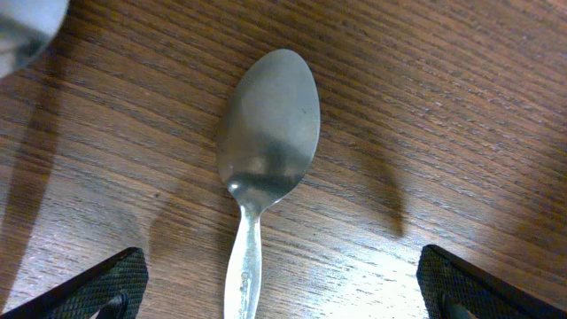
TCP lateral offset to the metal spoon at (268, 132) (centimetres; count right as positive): -0.3
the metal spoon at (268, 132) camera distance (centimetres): 7.8
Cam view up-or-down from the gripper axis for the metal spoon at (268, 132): up
